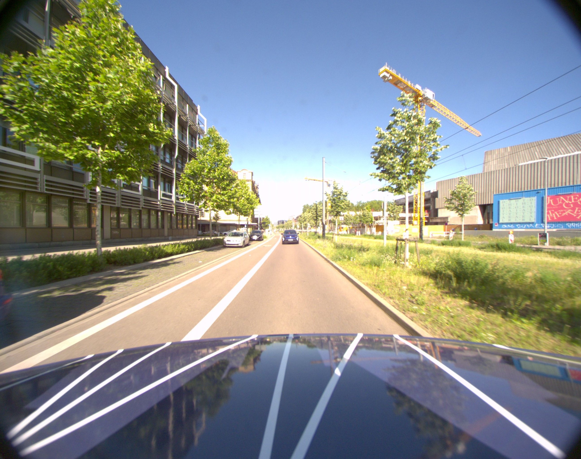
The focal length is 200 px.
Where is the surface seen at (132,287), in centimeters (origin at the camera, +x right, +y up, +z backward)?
(-474, -165, -609)

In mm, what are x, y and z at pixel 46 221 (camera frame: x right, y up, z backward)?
(-16029, 644, -13349)

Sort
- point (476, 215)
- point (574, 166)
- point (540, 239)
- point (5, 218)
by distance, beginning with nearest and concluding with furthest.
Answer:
point (5, 218) < point (540, 239) < point (574, 166) < point (476, 215)

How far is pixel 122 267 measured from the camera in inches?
317

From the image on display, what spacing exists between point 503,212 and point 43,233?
200ft

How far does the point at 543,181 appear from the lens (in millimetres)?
46550

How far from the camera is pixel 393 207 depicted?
3025 cm

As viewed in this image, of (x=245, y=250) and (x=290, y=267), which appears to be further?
(x=245, y=250)

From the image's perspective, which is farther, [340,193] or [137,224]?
[137,224]

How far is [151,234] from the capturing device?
22178 millimetres

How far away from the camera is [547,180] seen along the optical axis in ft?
151

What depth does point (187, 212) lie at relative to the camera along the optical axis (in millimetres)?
27244

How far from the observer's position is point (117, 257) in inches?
317

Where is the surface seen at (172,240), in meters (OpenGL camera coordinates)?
(-14.49, -1.08, -24.75)

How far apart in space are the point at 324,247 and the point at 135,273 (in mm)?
10809

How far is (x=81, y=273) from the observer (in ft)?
20.8

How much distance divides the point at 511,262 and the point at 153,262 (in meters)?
16.8

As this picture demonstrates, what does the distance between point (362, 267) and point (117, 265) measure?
373 inches

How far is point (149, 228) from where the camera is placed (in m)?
22.1

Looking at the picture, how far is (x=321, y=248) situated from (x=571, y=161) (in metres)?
65.4

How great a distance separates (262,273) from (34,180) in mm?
15412

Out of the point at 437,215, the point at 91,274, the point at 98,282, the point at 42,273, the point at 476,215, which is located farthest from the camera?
the point at 437,215
